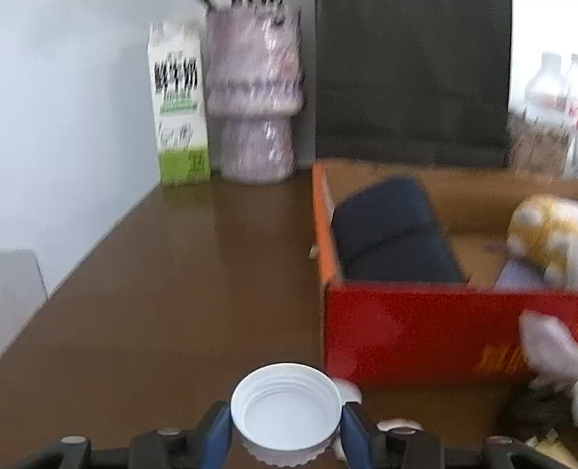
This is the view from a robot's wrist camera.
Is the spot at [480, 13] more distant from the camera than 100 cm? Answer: No
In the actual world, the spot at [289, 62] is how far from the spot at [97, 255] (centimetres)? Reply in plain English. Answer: The distance of the spot at [289, 62] from the spot at [97, 255] is about 33.4 cm.
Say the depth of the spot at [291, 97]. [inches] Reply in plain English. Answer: Measured from the camera, the spot at [291, 97] is 22.2 in away.
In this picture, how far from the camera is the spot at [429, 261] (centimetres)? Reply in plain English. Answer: In this image, the depth of the spot at [429, 261] is roughly 25.1 cm.
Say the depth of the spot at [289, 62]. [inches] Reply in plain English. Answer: Looking through the camera, the spot at [289, 62] is about 21.4 in away.
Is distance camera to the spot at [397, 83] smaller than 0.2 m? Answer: No
